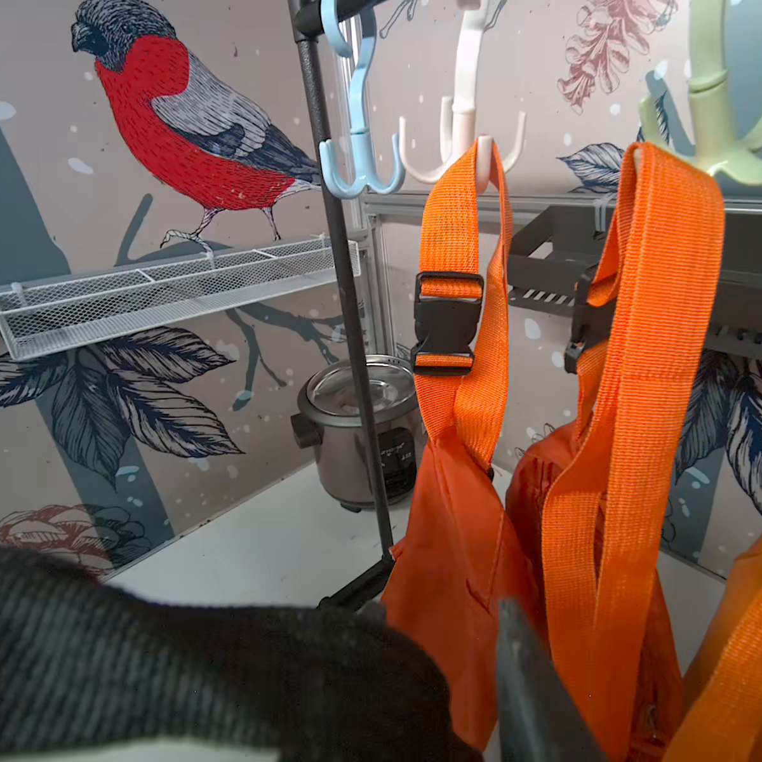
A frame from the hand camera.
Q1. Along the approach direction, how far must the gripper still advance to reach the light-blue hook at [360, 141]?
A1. 30.7 cm

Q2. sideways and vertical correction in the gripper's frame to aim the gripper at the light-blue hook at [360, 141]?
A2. left 6.4 cm; up 9.2 cm

